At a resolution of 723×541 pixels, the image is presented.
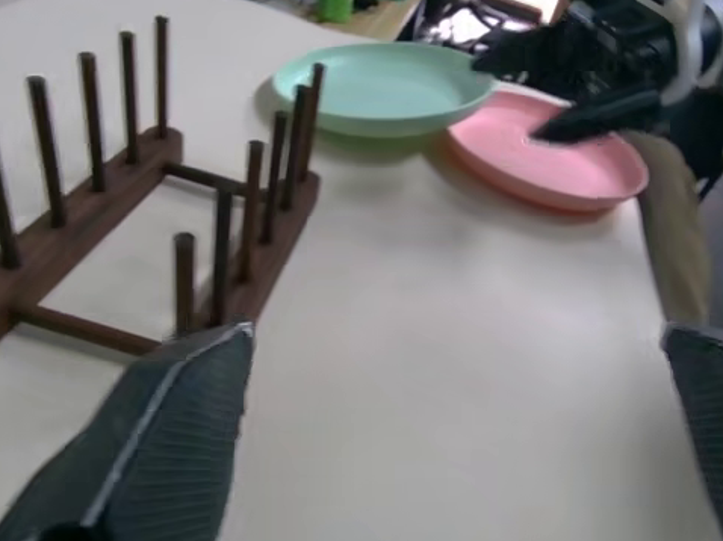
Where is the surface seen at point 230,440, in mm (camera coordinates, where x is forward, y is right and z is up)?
(91, -20, -26)

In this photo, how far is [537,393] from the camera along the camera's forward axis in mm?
314

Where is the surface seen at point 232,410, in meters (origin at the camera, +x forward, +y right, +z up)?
(0.091, -0.019, -0.021)

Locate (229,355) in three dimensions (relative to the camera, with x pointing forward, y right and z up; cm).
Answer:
(9.1, -2.0, -1.3)

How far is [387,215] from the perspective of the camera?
421 millimetres

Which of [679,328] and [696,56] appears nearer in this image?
[679,328]

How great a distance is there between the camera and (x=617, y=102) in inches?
13.24

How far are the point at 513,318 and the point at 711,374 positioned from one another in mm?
280

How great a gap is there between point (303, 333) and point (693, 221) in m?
0.718

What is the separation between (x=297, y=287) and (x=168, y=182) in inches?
4.86

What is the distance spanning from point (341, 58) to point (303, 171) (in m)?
0.275

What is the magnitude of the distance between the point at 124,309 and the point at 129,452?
257 millimetres

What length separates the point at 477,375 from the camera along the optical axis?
31.6 centimetres

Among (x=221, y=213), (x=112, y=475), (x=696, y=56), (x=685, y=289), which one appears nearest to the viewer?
(x=112, y=475)

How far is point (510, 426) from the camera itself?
292 millimetres

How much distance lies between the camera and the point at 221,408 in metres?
0.087

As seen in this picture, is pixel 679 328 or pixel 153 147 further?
pixel 153 147

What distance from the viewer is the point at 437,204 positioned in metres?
0.446

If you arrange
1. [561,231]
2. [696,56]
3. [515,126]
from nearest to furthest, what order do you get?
[696,56] < [561,231] < [515,126]

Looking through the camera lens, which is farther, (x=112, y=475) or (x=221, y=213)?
(x=221, y=213)

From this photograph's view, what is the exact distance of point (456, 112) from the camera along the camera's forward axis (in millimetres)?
476

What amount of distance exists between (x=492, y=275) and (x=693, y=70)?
6.74 inches

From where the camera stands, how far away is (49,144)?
31.0 centimetres
